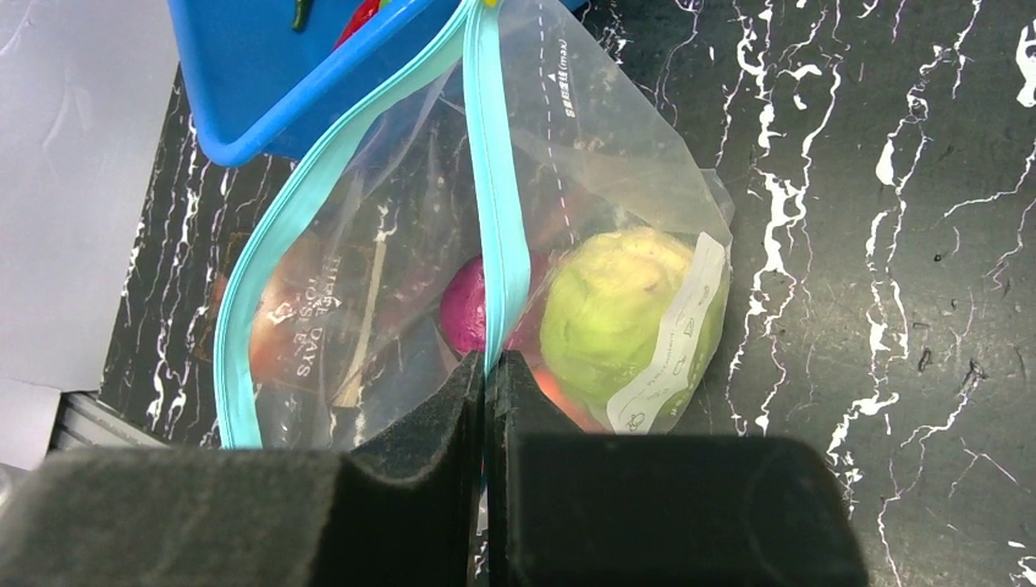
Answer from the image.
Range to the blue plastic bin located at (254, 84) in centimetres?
45.6 centimeters

